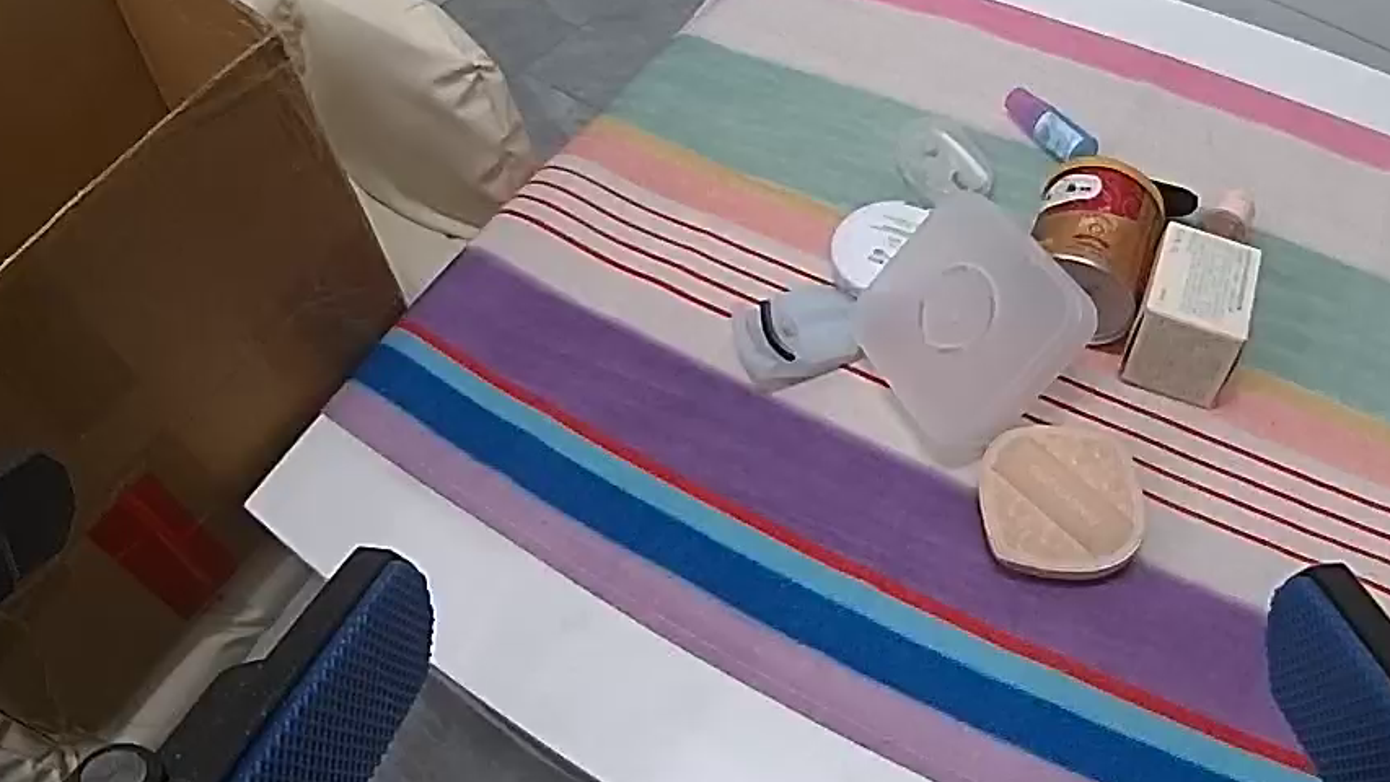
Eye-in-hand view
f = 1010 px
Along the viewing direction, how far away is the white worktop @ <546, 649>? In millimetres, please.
350mm
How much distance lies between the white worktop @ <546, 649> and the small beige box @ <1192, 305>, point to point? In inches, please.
11.1in
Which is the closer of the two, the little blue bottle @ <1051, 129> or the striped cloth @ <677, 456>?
The striped cloth
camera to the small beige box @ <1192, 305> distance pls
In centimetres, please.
37.8cm
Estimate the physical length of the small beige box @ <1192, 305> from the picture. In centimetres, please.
7.1cm
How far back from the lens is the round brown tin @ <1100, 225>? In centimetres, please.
40.4cm
